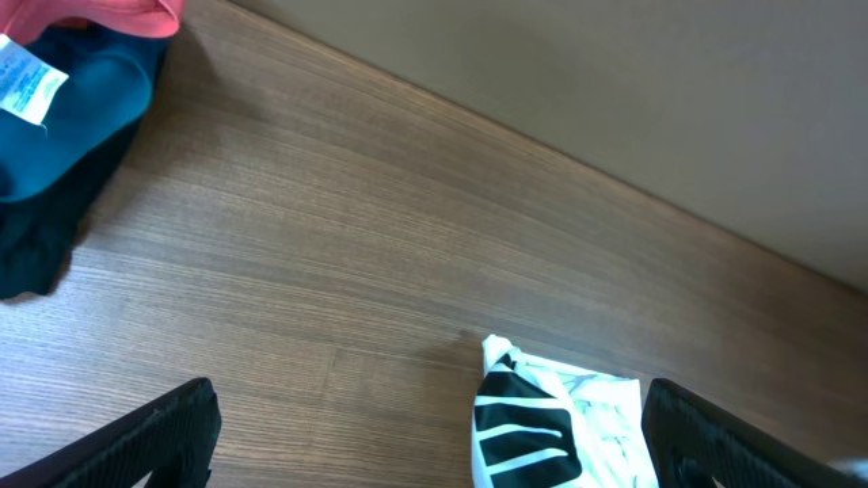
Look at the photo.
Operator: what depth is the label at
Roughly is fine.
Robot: Estimated at 9 in.
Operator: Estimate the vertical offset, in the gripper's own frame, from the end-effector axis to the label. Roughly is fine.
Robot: Target offset 2 in up.
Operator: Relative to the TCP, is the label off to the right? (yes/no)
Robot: no
